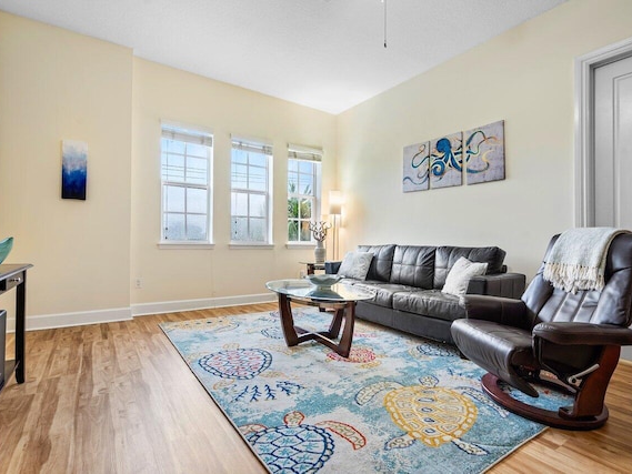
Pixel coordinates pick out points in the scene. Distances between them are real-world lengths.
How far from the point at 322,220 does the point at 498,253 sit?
3.03 metres

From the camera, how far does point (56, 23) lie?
3538 millimetres

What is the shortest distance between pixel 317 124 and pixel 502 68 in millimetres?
2912

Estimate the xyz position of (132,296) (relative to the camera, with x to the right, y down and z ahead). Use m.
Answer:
(-2.20, 0.72, 4.13)

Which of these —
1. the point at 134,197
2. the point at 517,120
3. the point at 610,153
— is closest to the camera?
the point at 610,153

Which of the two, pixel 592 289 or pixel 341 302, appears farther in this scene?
pixel 341 302

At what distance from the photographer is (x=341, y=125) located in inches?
227

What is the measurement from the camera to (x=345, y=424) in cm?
167

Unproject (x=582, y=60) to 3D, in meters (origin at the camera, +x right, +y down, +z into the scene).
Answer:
(2.26, -1.49, 2.84)

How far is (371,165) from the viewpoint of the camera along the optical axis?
5.13 m

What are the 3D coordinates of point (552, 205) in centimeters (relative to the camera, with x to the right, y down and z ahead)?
(215, -28, 305)

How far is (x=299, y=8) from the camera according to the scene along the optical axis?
3.15 metres

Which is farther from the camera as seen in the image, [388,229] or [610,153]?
[388,229]

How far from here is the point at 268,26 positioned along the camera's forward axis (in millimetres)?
3429

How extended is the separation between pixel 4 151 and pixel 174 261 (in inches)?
77.3

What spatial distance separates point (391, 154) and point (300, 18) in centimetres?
213

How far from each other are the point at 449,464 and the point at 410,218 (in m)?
3.36

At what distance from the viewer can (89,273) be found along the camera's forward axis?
3730 millimetres

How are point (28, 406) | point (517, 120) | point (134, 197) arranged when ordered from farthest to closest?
point (134, 197), point (517, 120), point (28, 406)

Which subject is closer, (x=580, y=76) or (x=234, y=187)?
(x=580, y=76)

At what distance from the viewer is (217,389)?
208 centimetres

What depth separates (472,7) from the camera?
305 centimetres

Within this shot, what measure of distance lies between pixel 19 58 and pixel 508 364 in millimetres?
4899
